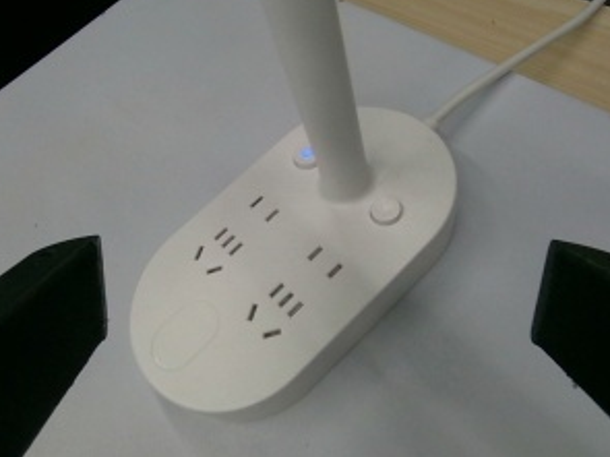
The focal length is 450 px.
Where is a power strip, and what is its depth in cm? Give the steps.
Pixel: (284, 271)
Edges: (160, 392), (426, 126)
Size in the image = √((426 − 160)² + (392 − 126)²) = 376 px
True size ≈ 17.5 cm
Distance from the camera = focal length × true size ÷ size in the image = 450 × 17.5 ÷ 376 = 20.9 cm
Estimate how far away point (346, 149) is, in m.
0.18
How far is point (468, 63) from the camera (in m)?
0.27
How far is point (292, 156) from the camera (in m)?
0.24
